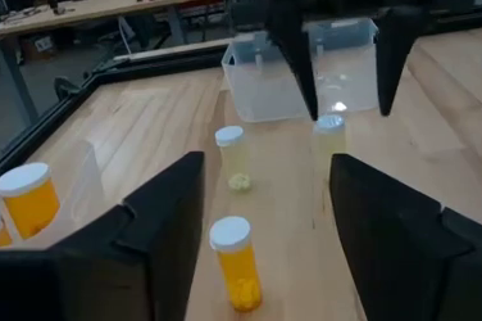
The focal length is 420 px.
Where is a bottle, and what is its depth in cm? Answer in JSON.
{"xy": [230, 234], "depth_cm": 26.2}
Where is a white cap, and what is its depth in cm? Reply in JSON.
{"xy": [22, 179], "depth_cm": 31.9}
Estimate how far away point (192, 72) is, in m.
0.756
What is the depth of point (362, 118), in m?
0.493
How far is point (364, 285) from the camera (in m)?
0.087
